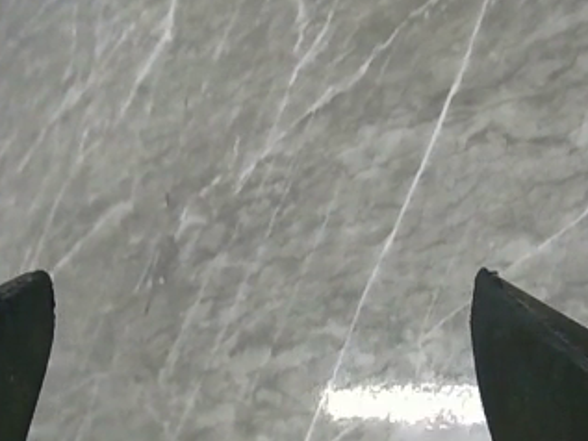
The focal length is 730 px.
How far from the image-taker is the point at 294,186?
0.383m

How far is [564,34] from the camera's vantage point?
0.312 metres

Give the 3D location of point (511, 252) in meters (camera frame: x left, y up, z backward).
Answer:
(-0.087, -0.013, -0.293)

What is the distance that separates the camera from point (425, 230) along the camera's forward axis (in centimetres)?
32.2

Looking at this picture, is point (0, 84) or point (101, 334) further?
point (0, 84)

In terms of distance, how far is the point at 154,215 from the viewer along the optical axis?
44.9cm

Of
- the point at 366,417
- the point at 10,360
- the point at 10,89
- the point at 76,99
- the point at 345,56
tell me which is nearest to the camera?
the point at 10,360

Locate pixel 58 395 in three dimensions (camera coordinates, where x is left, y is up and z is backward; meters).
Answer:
(0.145, -0.108, -0.447)

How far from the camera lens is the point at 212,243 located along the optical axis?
0.407m

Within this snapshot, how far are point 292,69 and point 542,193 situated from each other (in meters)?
0.176

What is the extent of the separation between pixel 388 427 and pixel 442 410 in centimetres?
2.5

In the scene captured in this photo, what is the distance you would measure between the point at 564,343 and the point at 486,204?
20.8 cm

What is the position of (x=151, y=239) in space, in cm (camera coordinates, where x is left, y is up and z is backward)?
(8.7, -1.2, -44.3)

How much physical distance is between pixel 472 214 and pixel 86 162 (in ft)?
1.023

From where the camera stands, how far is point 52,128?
574mm

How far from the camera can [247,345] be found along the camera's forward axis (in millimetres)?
364

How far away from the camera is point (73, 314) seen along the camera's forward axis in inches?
18.37

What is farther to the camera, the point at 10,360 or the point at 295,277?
the point at 295,277

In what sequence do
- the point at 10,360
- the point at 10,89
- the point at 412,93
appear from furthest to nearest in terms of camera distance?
the point at 10,89
the point at 412,93
the point at 10,360

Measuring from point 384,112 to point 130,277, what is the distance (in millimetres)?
188

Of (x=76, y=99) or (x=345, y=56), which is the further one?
(x=76, y=99)

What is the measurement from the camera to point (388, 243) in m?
0.332

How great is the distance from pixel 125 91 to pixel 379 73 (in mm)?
226
